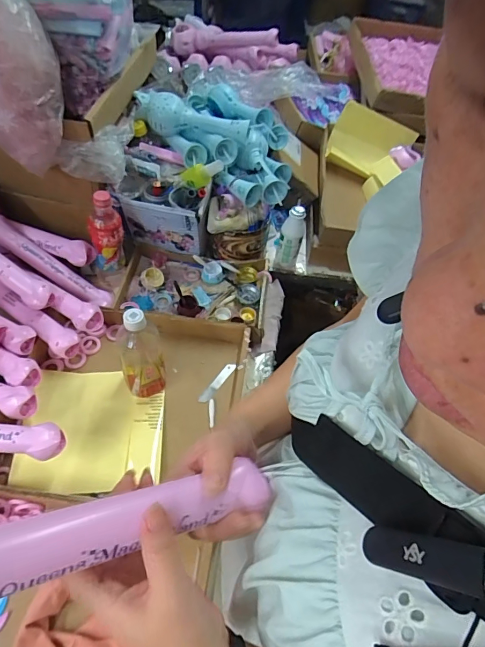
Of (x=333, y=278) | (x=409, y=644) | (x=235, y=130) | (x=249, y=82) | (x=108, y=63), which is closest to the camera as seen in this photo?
(x=409, y=644)

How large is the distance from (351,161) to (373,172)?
0.06 m

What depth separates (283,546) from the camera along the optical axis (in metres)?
0.27

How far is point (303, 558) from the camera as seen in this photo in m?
0.26

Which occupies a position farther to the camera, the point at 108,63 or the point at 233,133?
the point at 233,133

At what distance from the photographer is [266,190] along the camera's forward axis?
2.556 ft

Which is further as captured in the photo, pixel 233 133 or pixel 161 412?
pixel 233 133

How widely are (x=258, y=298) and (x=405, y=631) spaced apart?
27.65 inches

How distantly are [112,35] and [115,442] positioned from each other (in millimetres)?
649

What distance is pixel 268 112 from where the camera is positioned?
0.87m

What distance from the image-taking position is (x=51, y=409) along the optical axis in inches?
26.71

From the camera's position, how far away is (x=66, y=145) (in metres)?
0.68

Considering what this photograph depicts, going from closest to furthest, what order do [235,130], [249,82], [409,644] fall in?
1. [409,644]
2. [235,130]
3. [249,82]

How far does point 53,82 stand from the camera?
610 mm

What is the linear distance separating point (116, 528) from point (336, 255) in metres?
0.78

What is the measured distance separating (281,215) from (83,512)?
0.86m

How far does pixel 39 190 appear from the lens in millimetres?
783

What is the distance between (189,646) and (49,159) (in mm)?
695

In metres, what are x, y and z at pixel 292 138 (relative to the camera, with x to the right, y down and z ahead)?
(0.128, -0.473, 1.047)

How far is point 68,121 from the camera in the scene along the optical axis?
649 mm

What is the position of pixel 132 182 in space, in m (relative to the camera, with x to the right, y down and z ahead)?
(-0.214, -0.274, 0.798)

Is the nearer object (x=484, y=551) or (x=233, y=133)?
(x=484, y=551)

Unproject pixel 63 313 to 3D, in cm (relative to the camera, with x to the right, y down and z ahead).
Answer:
(-31.8, -1.8, 72.9)
